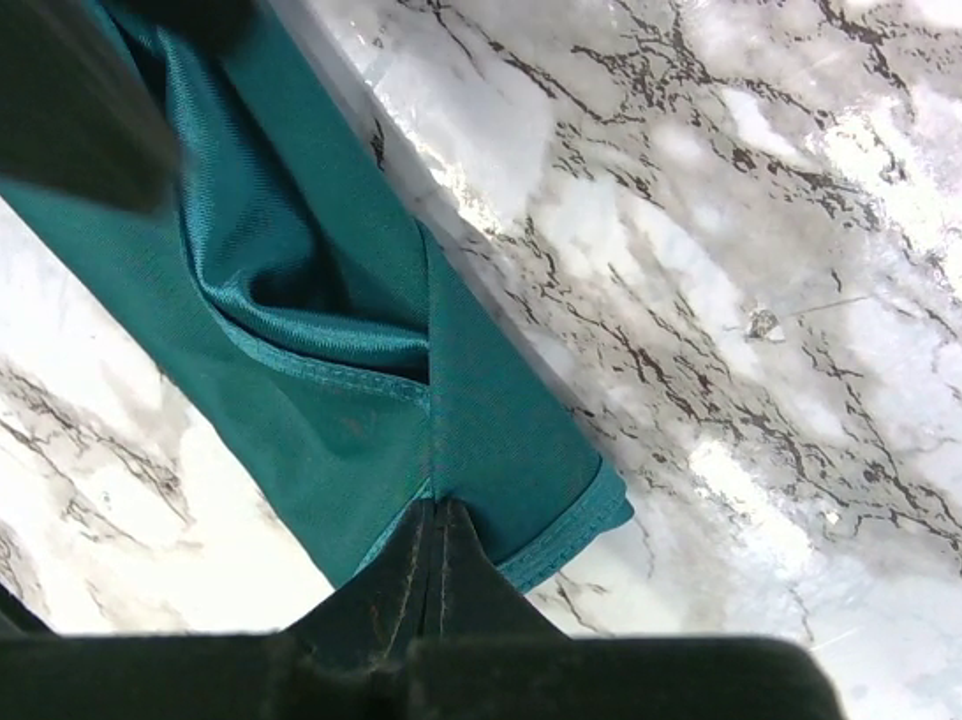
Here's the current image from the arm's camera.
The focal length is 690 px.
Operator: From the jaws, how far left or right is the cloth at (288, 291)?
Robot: Left: 34 millimeters.
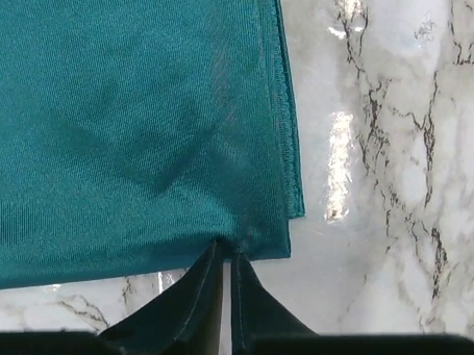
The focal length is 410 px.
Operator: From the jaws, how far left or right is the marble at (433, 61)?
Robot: Right: 72 millimeters.
